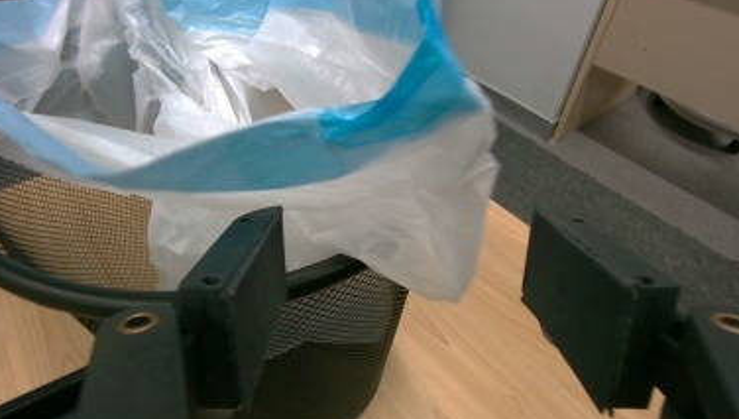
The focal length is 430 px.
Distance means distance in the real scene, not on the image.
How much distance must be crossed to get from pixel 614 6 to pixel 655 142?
0.628 metres

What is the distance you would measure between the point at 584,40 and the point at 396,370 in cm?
136.0

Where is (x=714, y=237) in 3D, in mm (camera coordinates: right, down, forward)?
(1064, 85, 1305)

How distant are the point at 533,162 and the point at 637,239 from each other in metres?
0.418

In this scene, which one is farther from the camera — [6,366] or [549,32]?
[549,32]

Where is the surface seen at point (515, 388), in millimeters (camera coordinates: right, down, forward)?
(130, 159, 378)

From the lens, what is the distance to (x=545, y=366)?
0.393 m

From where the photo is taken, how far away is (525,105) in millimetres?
1642

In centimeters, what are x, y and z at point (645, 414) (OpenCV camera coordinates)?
(24.0, 17.8, 36.8)

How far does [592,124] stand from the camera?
1697 millimetres

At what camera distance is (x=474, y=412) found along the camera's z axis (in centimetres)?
36.4

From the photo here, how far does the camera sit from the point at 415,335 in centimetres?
41.2

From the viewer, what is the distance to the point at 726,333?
6.1 cm

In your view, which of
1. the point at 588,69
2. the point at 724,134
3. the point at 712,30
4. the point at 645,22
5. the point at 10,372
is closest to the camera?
the point at 10,372

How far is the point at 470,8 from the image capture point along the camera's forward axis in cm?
163.4

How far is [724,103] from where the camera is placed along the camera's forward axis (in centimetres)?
116.6

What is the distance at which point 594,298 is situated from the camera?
7.9 cm

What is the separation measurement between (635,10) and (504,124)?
56.7 centimetres

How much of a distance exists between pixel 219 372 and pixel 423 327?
0.369 meters

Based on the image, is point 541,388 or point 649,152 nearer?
point 541,388

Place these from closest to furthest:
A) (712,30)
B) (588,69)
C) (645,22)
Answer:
(712,30) < (645,22) < (588,69)

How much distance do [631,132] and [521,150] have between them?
0.490m

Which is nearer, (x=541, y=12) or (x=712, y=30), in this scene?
(x=712, y=30)
